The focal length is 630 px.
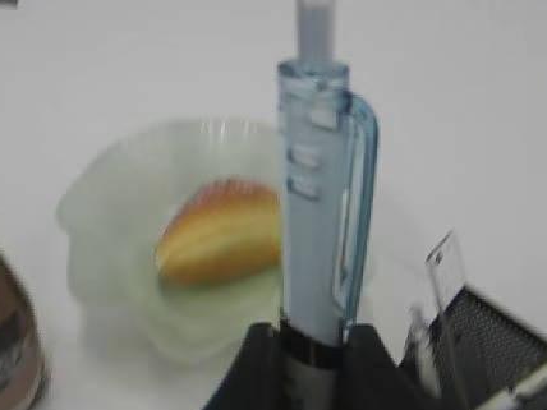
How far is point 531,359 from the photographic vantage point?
13.25 inches

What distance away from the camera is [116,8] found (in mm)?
734

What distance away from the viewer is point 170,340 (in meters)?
0.40

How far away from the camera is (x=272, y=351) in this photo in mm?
105

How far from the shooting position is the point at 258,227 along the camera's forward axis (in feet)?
1.45

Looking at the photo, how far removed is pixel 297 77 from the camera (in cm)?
8.9

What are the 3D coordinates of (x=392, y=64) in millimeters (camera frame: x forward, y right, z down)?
(706, 135, -159)

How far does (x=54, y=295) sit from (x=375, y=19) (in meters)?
0.52

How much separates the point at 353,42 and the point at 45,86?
0.34 m

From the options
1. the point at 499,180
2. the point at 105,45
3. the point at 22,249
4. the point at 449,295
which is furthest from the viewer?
the point at 105,45

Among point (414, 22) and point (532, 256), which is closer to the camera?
point (532, 256)

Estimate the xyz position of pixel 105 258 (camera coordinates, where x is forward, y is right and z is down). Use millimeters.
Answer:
(447, -117, 38)

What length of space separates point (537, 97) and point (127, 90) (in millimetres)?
440

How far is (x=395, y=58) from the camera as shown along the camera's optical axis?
2.344 ft

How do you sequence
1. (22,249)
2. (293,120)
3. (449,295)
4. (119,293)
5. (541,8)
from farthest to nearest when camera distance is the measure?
(541,8) → (22,249) → (119,293) → (449,295) → (293,120)

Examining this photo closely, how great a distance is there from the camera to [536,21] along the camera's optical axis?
0.81 meters

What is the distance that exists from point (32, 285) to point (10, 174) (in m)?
0.12

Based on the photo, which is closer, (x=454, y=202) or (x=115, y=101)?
(x=454, y=202)

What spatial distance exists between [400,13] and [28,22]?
435 millimetres

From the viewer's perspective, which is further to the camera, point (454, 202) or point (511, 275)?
point (454, 202)

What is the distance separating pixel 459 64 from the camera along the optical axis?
0.72 metres

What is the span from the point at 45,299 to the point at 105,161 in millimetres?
108

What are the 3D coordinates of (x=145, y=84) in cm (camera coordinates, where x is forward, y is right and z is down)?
(63.5, -12.7, -11.9)
